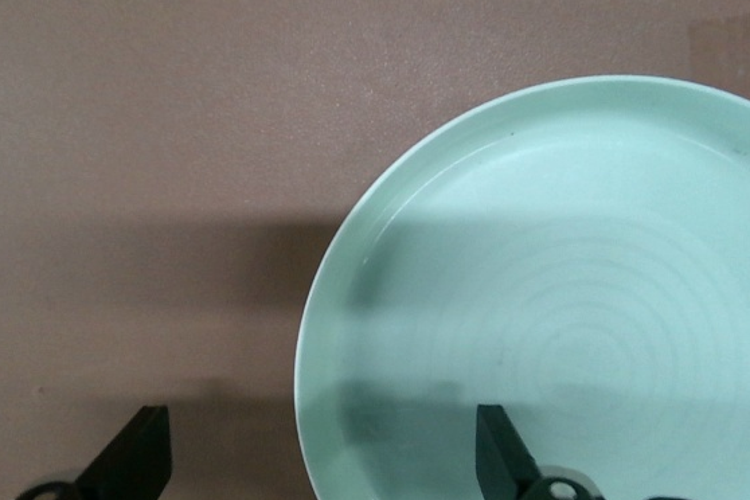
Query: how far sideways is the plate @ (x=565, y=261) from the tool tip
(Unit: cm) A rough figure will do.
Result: 8cm right
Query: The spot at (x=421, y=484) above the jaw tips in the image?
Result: no
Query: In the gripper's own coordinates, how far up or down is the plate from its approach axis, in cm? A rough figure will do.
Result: 5cm up
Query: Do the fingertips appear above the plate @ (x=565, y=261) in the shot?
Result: no
